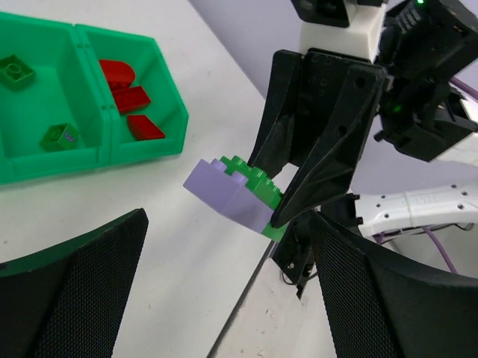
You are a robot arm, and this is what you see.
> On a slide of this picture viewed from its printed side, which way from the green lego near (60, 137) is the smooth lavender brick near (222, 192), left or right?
right
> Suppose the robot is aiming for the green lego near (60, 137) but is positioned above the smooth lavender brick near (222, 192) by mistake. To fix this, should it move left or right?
left
